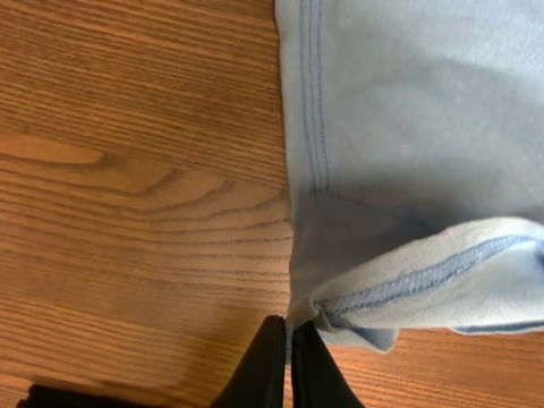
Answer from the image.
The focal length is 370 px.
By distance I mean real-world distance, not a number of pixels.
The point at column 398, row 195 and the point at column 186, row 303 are 6 inches apart.
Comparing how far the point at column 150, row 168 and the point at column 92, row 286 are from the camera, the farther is the point at column 92, row 286.
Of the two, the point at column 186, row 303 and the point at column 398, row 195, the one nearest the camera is the point at column 398, row 195.
